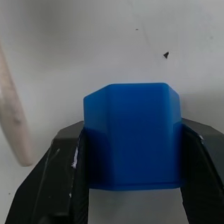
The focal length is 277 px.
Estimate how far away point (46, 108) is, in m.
0.10
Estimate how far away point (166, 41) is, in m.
0.10
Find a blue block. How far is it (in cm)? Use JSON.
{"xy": [133, 135], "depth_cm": 7.6}
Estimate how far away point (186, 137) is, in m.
0.08
